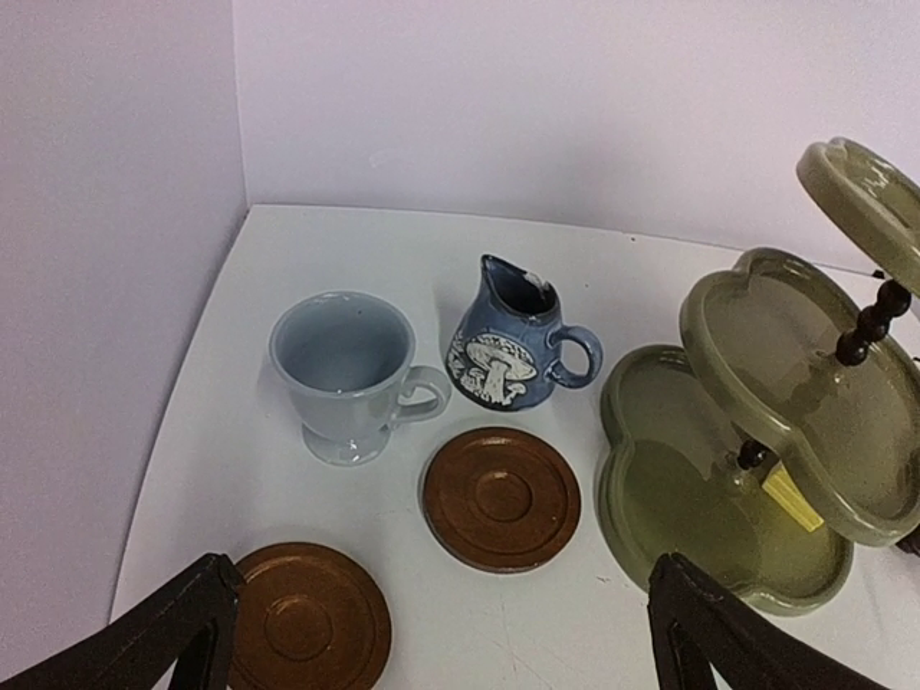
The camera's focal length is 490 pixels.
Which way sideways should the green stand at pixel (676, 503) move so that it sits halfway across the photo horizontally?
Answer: left
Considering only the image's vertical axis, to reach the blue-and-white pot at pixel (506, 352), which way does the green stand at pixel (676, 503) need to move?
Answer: up
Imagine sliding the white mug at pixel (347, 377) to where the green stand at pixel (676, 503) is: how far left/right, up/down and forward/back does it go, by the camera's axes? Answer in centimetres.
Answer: 24.5 to the right; 9.8 down; 1.1 back
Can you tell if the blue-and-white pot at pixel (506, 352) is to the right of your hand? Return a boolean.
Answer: True
